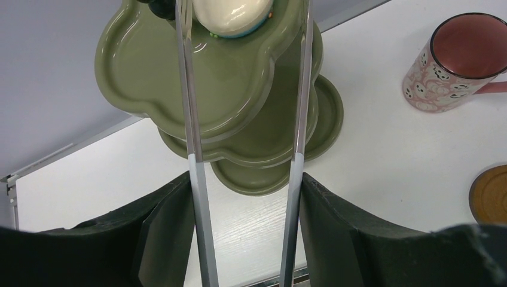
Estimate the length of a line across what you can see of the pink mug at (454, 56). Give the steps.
Actual size ≈ 12.2 cm
Opposite edges: (454, 16), (454, 107)
Apparent size = 107 - 16 = 91 px
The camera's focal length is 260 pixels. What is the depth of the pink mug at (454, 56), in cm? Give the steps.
Distance from the camera = focal length · actual size / apparent size = 260 · 12.2 / 91 = 34.9 cm
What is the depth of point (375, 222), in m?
0.078
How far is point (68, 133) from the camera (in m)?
0.530
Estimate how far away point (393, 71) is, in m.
0.431
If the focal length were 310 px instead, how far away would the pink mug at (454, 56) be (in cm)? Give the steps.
Distance from the camera = focal length · actual size / apparent size = 310 · 12.2 / 91 = 41.6 cm
